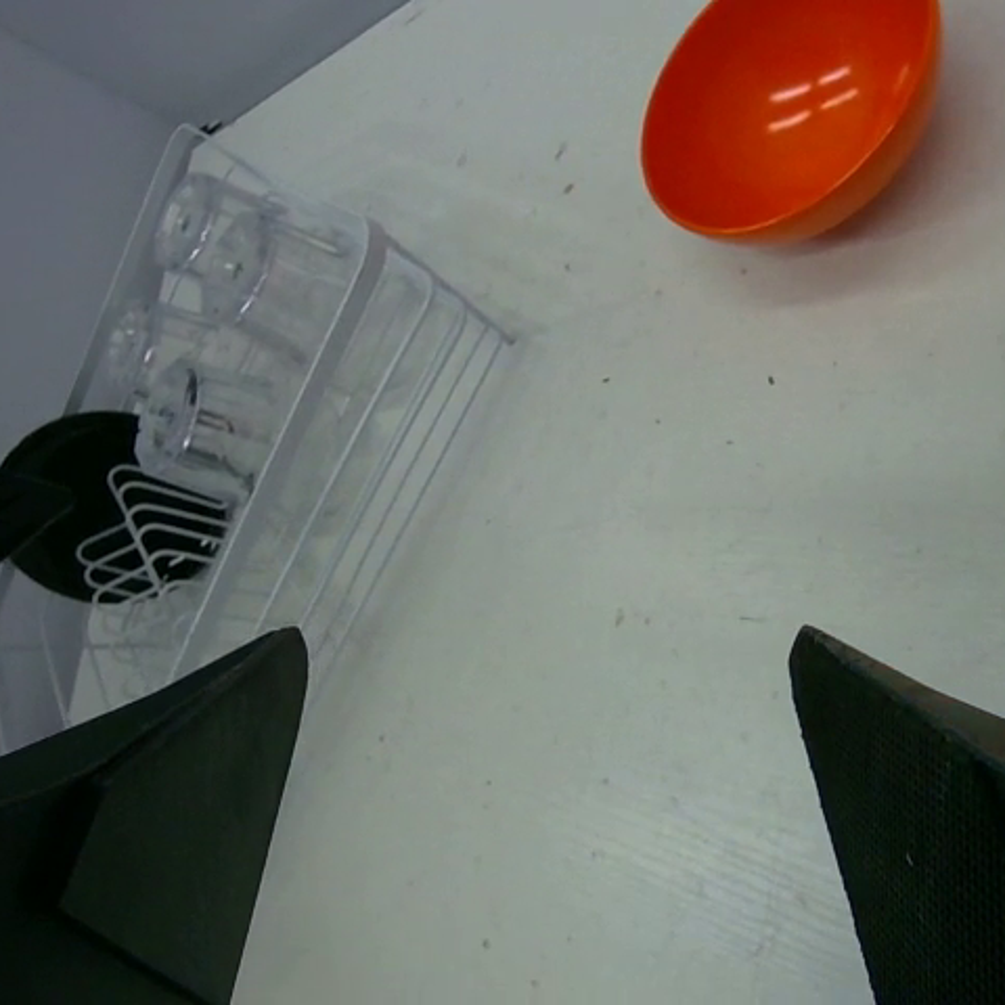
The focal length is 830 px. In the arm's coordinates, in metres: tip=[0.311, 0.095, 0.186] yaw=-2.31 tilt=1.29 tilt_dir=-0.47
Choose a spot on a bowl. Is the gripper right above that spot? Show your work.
Bowl: at (792, 105)
Going straight down, the gripper lands at: (902, 685)
Offset right in the image ≈ -0.003 m
Offset up in the image ≈ 0.219 m
Image right, in the arm's axes = (cos(yaw), sin(yaw)) = (cos(-2.31), sin(-2.31)) = (-0.674, -0.739)
Image up, in the arm's axes = (-sin(yaw), cos(yaw)) = (0.739, -0.674)
Move = offset right · image right + offset up · image up = -0.003 · (-0.674, -0.739) + 0.219 · (0.739, -0.674) = (0.164, -0.145) m
Target = tip + move = (0.311, 0.095) + (0.164, -0.145) = (0.475, -0.050) m
Distance to move = √(0.164² + (-0.145)²) = 0.219 m
Lined up (within 0.02 m)? 0.219 ≥ 0.02, so no
